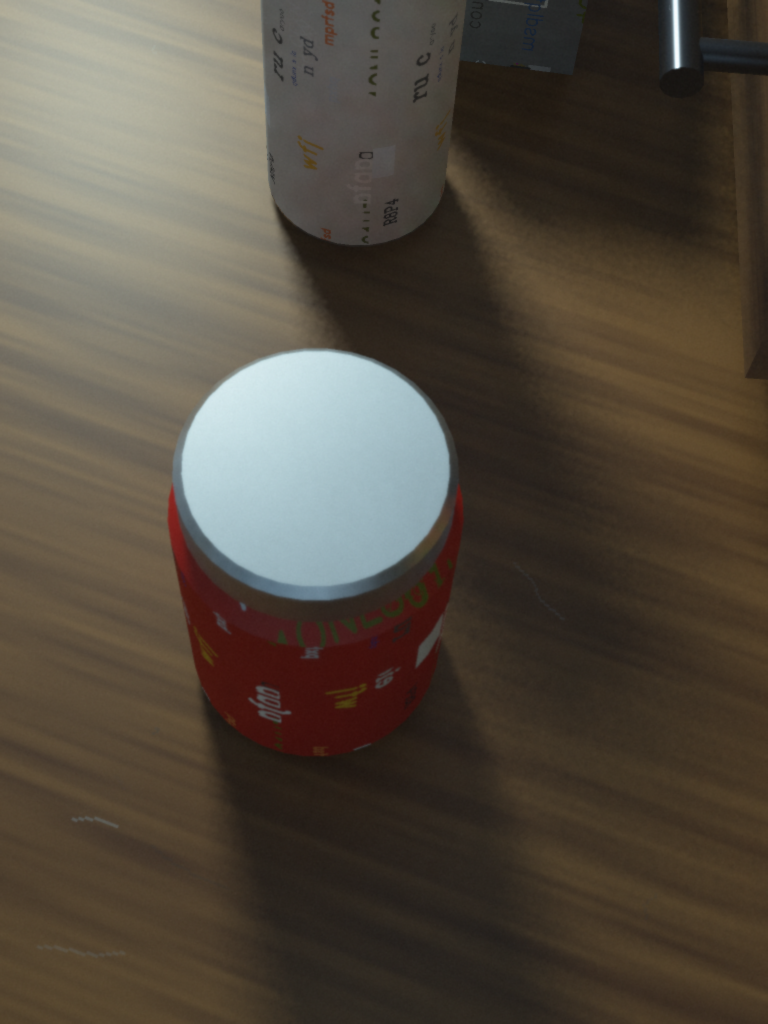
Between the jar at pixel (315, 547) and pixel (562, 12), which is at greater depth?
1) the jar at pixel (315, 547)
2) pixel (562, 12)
2
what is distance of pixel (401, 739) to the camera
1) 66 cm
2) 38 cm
2
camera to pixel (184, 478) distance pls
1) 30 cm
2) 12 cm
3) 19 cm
1
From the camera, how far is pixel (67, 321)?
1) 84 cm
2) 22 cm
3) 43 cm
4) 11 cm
3
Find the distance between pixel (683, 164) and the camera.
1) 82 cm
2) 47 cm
2
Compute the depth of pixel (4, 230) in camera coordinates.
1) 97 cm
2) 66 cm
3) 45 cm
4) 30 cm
3
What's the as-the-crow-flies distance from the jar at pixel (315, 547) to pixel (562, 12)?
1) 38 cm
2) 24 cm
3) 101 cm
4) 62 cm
2
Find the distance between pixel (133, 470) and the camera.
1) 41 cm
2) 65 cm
1
